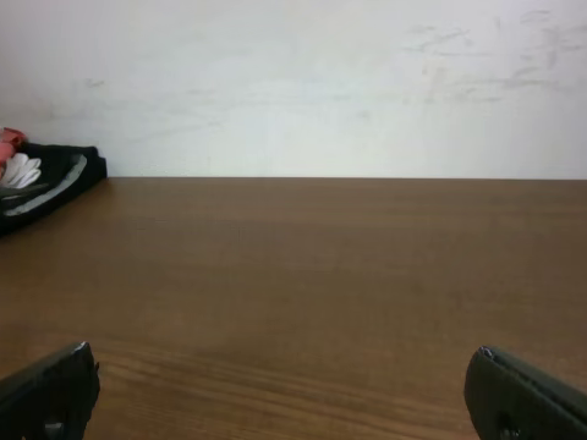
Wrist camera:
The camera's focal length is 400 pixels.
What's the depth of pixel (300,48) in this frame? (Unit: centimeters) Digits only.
55.8
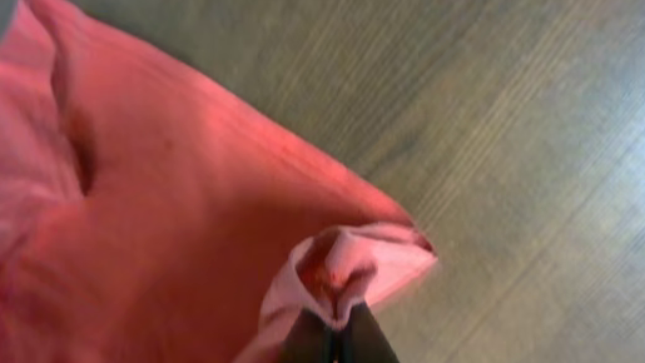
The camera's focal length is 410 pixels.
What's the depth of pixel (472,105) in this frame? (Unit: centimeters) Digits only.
17.7
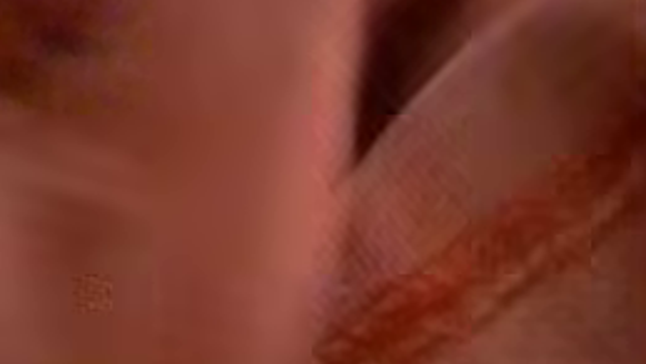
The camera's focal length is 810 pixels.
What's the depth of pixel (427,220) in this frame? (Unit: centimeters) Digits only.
8.3
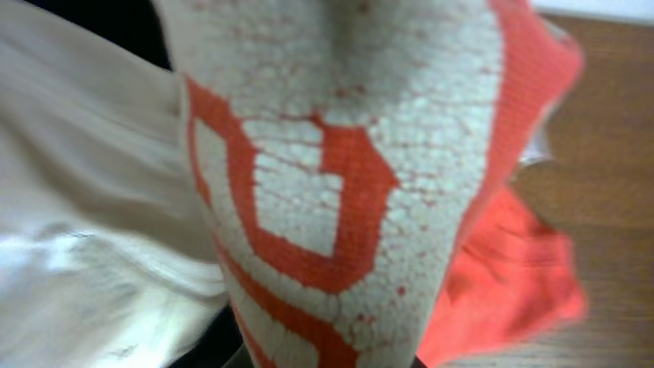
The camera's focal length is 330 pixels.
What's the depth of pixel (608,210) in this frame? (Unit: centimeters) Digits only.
23.5
